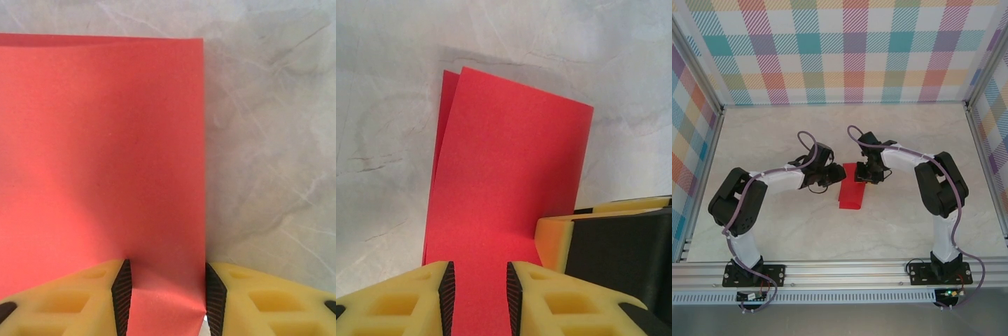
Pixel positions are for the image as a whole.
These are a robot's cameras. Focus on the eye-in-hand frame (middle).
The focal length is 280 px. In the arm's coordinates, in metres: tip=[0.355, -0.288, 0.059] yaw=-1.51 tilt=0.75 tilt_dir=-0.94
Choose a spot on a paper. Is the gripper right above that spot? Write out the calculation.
Paper: pixel (510, 169)
Going straight down, the gripper lands at: (425, 243)
Error right in the picture ≈ 0.047 m
Error up in the picture ≈ 0.031 m
Picture right, in the arm's axes = (cos(yaw), sin(yaw)) = (cos(-1.51), sin(-1.51)) = (0.061, -0.998)
Picture up, in the arm's axes = (-sin(yaw), cos(yaw)) = (0.998, 0.061)
Move = error right * picture right + error up * picture up = 0.047 * (0.061, -0.998) + 0.031 * (0.998, 0.061) = (0.034, -0.045) m
Goal = tip + move = (0.355, -0.288) + (0.034, -0.045) = (0.389, -0.333) m
Distance to move = sqrt(0.034^2 + (-0.045)^2) = 0.056 m
Lined up (within 0.02 m)? 0.056 >= 0.02, so no
